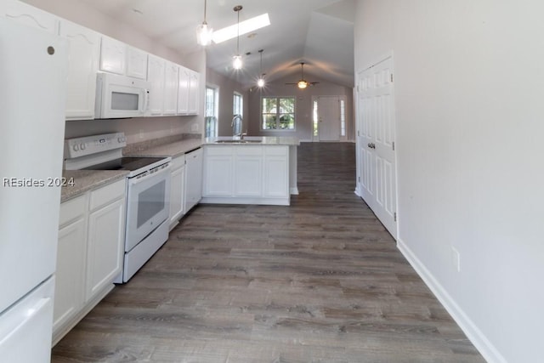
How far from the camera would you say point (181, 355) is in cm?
152

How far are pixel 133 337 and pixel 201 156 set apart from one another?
286 cm

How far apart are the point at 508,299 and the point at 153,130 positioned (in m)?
3.99

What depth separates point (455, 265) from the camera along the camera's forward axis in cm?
187

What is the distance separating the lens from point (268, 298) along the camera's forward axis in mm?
2039

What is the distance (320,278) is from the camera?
7.61ft

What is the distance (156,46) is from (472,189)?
4062 mm

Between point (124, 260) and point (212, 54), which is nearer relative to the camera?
point (124, 260)

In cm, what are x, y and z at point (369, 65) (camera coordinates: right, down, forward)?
(130, -156, 389)

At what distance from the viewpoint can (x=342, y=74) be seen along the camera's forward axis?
983cm

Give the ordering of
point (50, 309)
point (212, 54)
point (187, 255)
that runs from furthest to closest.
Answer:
point (212, 54)
point (187, 255)
point (50, 309)

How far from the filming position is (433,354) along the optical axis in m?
1.53

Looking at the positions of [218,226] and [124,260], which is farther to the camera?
[218,226]

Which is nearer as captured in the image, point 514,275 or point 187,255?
point 514,275

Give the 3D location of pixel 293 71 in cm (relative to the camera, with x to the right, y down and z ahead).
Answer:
(93, -469, 1245)

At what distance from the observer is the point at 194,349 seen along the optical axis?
5.13 feet

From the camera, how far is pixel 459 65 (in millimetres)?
1763

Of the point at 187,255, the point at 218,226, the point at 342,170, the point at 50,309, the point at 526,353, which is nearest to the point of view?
the point at 50,309

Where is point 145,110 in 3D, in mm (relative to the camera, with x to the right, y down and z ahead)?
(-1298, -726, 2996)

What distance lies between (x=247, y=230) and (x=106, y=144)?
66.6 inches

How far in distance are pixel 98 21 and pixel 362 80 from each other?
11.1 feet

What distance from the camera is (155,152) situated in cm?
331

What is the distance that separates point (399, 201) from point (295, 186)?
236cm
